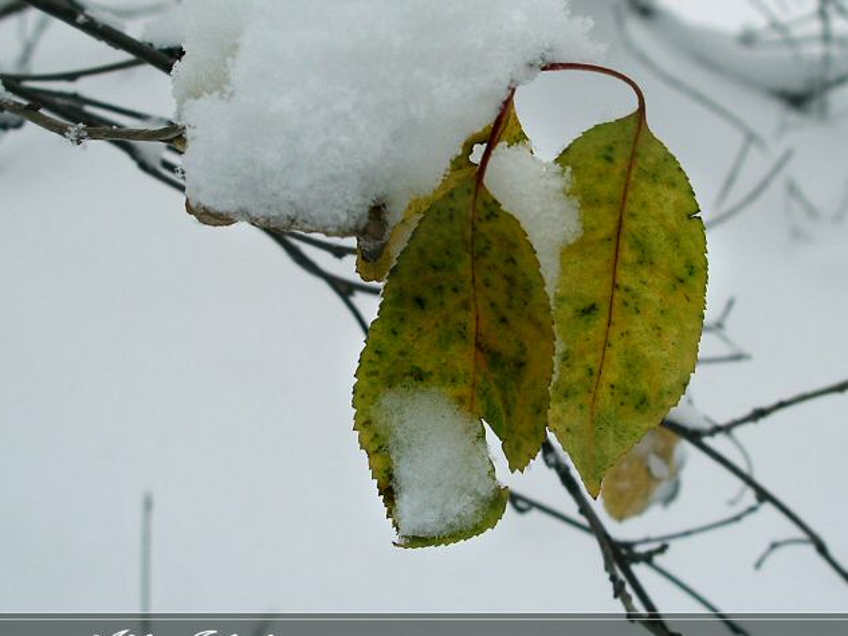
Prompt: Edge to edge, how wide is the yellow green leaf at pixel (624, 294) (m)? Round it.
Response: 0.03 m

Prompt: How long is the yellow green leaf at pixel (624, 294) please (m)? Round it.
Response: 0.07 m

